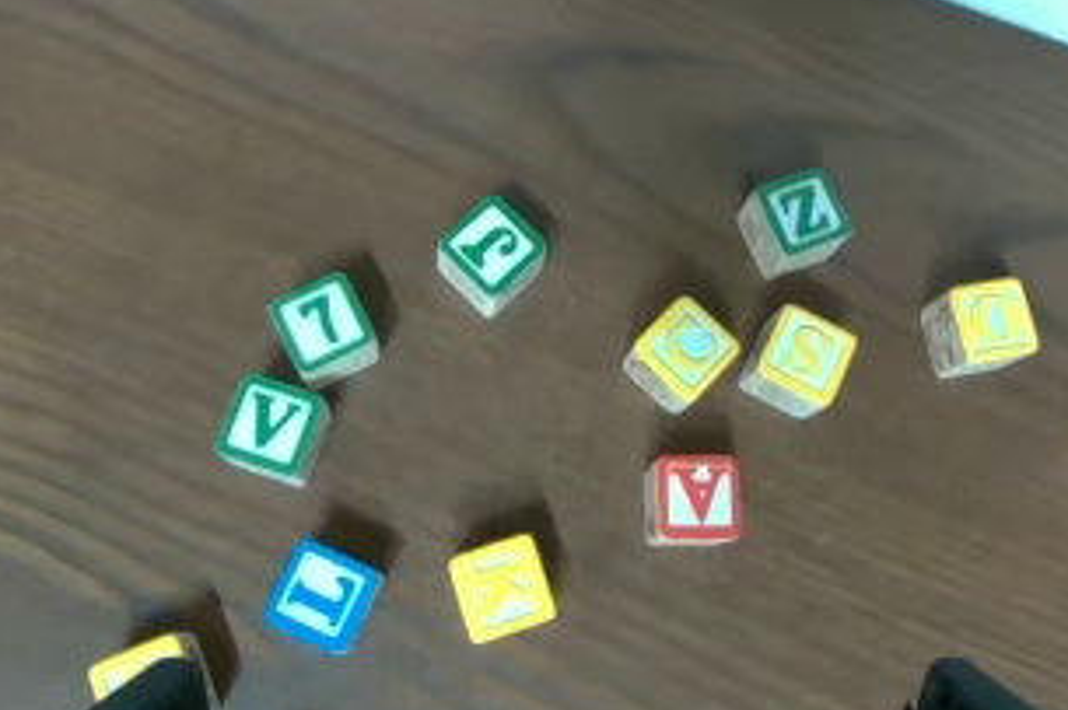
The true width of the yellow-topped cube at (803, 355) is 1.3 inches.
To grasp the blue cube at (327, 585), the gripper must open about 1.3 inches.
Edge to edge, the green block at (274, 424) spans 1.3 inches.
